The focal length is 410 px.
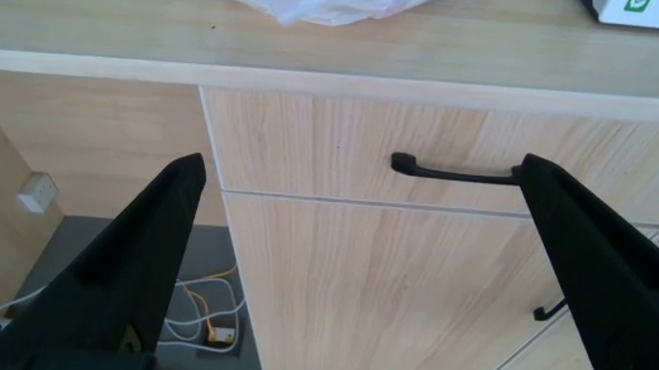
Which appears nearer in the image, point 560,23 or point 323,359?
point 560,23

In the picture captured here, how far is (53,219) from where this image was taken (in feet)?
4.099

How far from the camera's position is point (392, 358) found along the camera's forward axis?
713 mm

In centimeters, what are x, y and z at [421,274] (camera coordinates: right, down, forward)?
(10.9, 10.6, 49.1)

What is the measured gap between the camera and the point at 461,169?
1.181 ft

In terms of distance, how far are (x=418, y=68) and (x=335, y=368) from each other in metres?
0.650

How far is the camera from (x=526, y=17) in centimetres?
34.8

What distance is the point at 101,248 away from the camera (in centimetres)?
8.8

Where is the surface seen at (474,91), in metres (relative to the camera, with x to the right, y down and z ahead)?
(0.101, -0.065, 0.286)

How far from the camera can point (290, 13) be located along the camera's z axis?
0.286 metres

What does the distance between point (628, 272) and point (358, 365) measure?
0.743 m

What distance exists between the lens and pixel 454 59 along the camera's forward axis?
30.4cm

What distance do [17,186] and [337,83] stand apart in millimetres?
1157

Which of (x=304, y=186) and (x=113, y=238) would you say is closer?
(x=113, y=238)

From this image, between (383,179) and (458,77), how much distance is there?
12.2cm

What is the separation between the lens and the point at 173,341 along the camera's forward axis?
109.9cm

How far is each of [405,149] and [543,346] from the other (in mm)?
465

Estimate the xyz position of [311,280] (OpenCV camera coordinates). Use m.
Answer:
(-0.022, 0.122, 0.531)

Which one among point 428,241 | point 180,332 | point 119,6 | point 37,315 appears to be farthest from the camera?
point 180,332

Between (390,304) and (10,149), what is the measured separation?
105.5 centimetres

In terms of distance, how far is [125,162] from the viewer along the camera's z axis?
3.621ft

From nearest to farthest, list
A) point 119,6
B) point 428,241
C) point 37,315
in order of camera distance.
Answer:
point 37,315, point 119,6, point 428,241

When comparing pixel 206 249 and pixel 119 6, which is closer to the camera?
pixel 119 6
